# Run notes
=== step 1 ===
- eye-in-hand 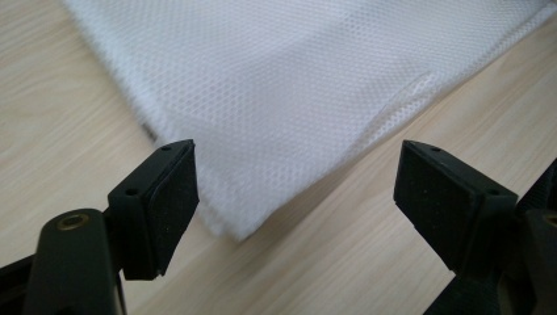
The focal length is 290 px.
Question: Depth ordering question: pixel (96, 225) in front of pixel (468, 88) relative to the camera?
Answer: Yes.

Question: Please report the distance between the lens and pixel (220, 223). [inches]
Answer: 6.6

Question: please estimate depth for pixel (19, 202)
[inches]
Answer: 6.5

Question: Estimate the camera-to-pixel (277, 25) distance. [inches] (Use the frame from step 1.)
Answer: 8.1

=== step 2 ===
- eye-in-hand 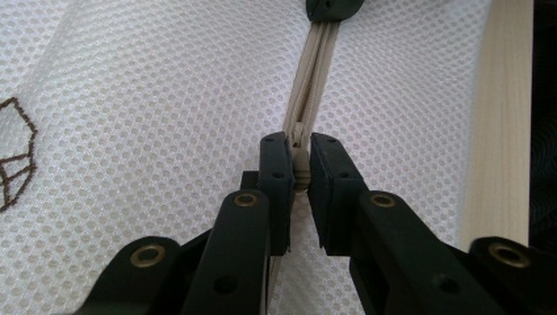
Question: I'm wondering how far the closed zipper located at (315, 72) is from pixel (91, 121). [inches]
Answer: 3.9

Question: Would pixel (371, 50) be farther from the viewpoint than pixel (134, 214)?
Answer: Yes.

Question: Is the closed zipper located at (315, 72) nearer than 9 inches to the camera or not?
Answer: Yes.

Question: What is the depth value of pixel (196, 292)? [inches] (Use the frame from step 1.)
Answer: 6.2

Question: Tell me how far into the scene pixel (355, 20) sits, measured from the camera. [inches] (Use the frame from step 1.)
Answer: 8.3

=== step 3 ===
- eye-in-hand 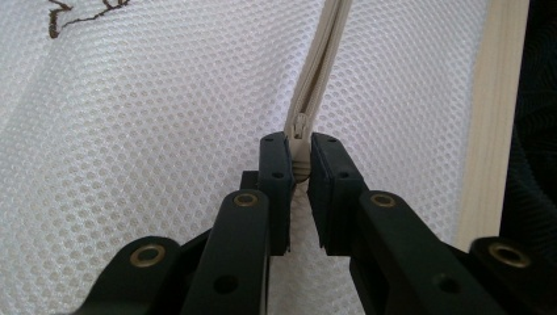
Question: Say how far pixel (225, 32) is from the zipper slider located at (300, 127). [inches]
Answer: 2.7

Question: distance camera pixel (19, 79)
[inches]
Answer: 5.0

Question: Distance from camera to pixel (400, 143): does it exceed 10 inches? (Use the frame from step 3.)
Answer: No.

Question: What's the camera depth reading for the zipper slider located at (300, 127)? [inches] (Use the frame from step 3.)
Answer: 4.4

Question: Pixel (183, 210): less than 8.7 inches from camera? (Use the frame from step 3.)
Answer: Yes.

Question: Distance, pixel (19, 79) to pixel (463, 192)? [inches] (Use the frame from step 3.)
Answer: 8.4

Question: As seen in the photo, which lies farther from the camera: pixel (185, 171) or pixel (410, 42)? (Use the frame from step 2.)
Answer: pixel (410, 42)

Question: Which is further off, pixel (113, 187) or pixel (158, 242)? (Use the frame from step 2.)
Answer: pixel (113, 187)

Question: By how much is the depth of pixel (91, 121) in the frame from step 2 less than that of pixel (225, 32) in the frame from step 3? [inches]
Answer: 1.1

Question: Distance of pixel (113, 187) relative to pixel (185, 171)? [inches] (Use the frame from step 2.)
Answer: 1.1

